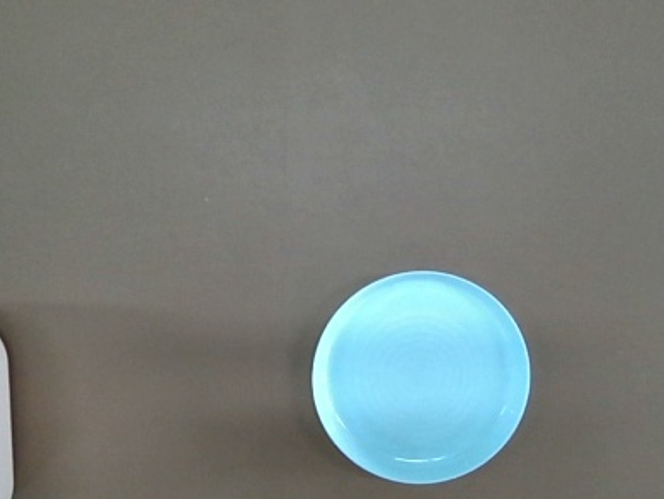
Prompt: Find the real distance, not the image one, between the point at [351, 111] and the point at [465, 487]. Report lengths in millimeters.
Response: 340

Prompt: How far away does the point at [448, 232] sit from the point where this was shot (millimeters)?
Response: 559

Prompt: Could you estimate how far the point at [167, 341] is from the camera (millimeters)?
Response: 566

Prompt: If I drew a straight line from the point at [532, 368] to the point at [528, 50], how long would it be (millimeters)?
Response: 267

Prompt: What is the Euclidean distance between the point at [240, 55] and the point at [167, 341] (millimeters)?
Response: 247

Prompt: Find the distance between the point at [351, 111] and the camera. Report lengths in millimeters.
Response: 556

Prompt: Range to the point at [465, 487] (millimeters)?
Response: 567

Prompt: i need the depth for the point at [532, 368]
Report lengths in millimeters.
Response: 561

